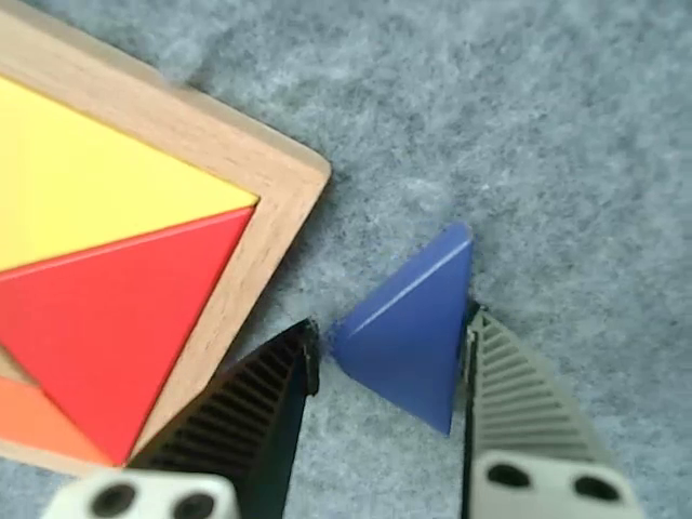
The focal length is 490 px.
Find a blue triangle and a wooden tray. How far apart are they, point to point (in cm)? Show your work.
Blue triangle: pixel (411, 314), depth: about 11.2 cm
Wooden tray: pixel (287, 184), depth: about 9.4 cm
Difference across the image: about 3.8 cm
Depth difference = 11.2 - 9.4 = 1.8 cm
Total distance = sqrt(difference across the image^2 + depth difference^2) = sqrt(3.8^2 + 1.8^2) = 4.2 cm
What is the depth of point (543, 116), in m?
0.10
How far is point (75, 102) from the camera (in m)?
0.08
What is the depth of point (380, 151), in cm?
9.8
